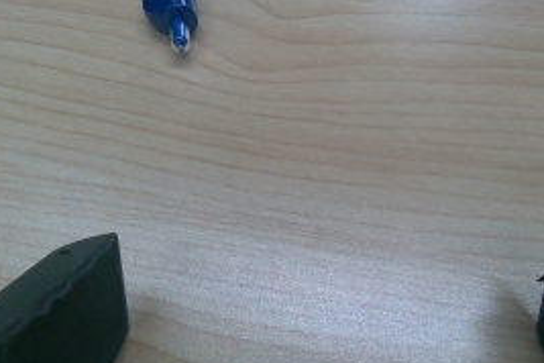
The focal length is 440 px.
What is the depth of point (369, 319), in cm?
10.0
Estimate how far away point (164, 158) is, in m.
0.119
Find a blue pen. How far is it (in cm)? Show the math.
Position in the image: (174, 21)
Endpoints: (147, 17), (196, 17)
Span in pixels = 196 − 147 = 49 px
True span ≈ 1.5 cm
Distance = focal length × true span ÷ span in pixels = 440 × 1.5 ÷ 49 = 13.5 cm
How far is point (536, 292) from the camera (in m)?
0.102
